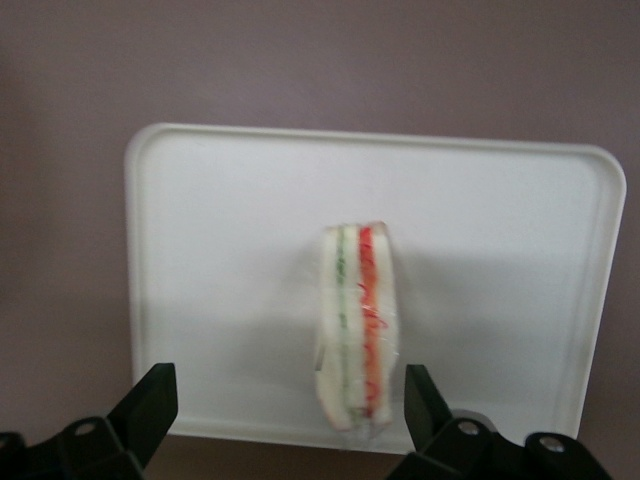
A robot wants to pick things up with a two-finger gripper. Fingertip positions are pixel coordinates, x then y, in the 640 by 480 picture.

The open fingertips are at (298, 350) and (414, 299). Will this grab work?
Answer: Yes

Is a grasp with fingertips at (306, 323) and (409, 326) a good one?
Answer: Yes

